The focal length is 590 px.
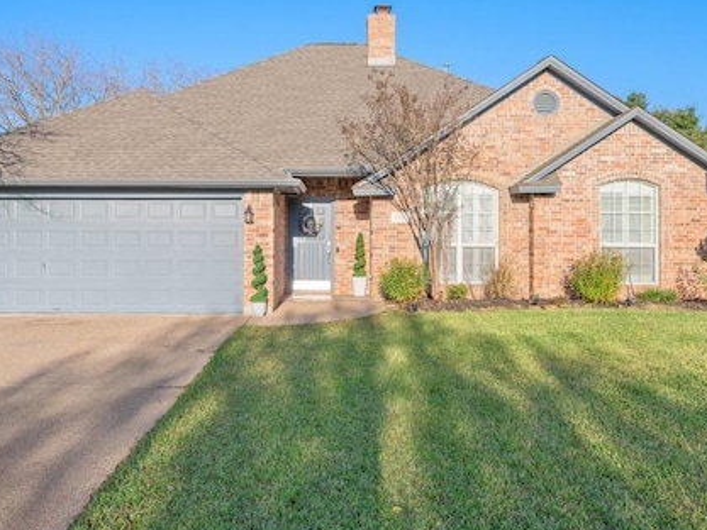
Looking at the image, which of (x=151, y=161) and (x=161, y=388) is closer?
(x=161, y=388)

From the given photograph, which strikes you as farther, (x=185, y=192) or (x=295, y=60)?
(x=295, y=60)

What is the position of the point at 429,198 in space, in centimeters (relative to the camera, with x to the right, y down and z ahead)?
(153, -135, 1181)

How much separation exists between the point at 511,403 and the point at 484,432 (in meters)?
0.85

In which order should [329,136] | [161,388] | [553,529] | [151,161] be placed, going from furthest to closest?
[329,136] > [151,161] > [161,388] > [553,529]

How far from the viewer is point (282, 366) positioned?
7.05 meters

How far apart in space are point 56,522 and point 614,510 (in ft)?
10.8

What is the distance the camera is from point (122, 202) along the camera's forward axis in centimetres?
1119

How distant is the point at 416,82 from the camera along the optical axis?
16.0m

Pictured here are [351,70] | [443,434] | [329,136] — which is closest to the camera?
[443,434]

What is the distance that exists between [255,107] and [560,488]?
13.5 metres

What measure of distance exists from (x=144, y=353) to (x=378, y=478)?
5.04 m

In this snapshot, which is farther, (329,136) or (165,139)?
(329,136)

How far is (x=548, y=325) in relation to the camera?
9.60 meters

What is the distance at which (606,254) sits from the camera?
12.3 meters

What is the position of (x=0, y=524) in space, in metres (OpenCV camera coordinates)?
(-2.07, 1.51, 3.47)

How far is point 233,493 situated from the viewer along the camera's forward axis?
3.80 m

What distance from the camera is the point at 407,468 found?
4178mm

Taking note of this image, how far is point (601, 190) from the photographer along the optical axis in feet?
40.6

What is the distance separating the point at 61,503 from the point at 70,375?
3496 mm

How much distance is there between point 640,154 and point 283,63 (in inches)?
412

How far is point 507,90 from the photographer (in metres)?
12.5

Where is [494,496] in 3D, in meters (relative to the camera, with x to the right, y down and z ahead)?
(0.87, 1.44, 3.77)
